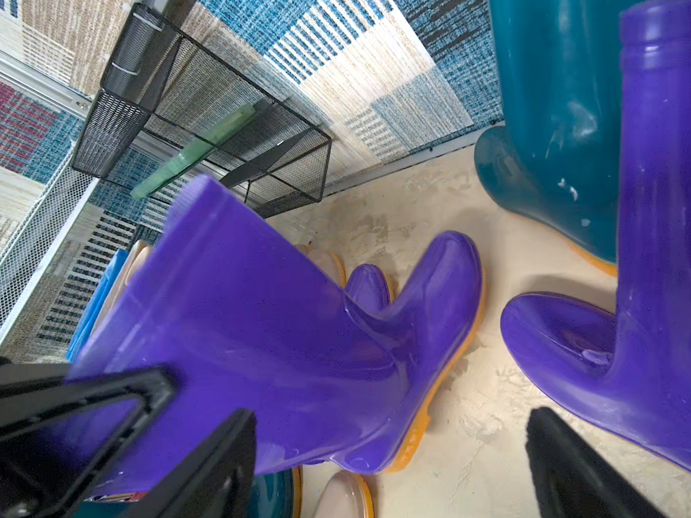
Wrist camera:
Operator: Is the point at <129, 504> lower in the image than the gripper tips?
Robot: Yes
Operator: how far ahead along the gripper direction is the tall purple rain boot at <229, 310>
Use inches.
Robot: 3.2 inches
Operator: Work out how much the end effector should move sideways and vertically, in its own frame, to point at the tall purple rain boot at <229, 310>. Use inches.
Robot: Left 3.6 inches / down 0.8 inches
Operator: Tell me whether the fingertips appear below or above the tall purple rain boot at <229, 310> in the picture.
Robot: Below
